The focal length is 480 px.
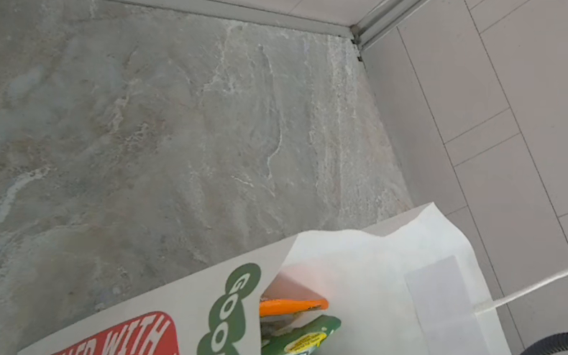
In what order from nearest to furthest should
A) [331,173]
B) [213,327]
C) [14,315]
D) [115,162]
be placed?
[213,327] < [14,315] < [115,162] < [331,173]

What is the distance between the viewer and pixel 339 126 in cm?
65.2

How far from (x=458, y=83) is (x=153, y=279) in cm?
48.5

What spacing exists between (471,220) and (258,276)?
0.580 meters

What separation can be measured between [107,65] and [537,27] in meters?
0.514

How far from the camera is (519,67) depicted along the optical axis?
0.613 m

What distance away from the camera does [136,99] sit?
19.32 inches

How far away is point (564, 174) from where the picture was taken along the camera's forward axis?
1.920 ft

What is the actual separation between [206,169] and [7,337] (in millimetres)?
199

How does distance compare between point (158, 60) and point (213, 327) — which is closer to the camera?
point (213, 327)

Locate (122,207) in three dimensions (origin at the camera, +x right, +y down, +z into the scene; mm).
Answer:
(-127, 22, 447)

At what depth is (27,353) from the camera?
35.5 cm

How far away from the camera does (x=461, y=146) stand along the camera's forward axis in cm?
69.1

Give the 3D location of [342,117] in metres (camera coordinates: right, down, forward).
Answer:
(0.084, -0.077, 0.665)

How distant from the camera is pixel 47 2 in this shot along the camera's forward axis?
18.69 inches

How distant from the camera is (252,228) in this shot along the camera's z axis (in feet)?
1.679

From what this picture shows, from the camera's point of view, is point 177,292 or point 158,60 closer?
point 177,292

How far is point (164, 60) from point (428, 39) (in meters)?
0.397

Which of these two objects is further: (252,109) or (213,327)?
(252,109)

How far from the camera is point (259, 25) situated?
2.057 ft

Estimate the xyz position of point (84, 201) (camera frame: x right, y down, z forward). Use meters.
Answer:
(-0.150, 0.016, 0.432)

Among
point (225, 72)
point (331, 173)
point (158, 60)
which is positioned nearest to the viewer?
point (158, 60)

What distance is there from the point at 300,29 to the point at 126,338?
0.509 meters
